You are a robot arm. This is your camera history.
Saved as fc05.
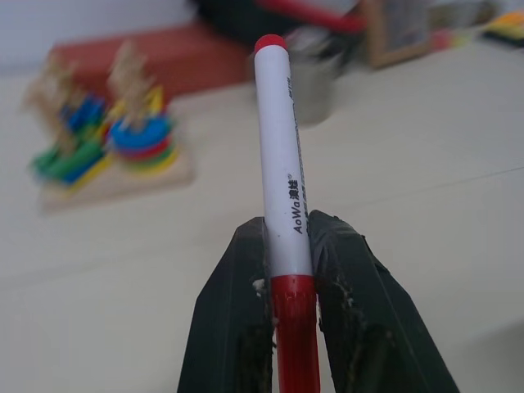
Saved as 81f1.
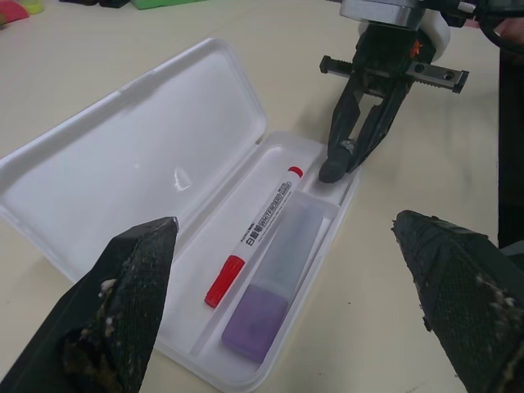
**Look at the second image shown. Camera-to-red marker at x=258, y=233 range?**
About 22.3 cm

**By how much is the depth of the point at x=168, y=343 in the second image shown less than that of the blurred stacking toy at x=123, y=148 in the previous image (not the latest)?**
11.5 cm

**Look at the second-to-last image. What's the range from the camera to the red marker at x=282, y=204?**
About 9.4 cm

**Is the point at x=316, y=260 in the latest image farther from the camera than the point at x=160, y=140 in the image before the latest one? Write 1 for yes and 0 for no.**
0

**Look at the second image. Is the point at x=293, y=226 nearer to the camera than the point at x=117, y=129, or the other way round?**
The point at x=117, y=129

